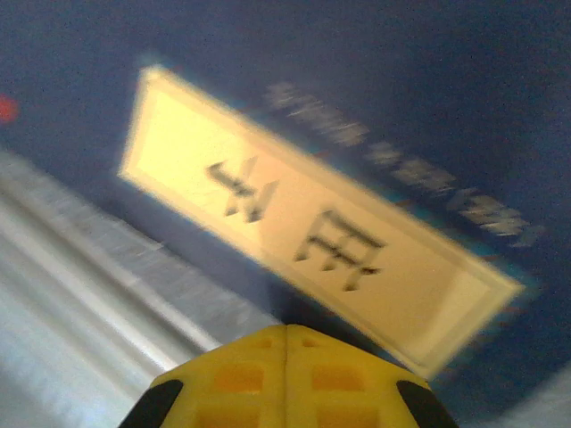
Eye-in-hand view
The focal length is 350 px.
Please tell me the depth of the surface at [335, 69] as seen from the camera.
67 mm

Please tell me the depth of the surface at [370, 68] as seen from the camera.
64 mm

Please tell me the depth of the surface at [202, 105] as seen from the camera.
81 mm

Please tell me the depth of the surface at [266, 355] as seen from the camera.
74 mm

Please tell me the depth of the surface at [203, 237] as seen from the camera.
97 mm

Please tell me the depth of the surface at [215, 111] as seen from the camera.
80 mm

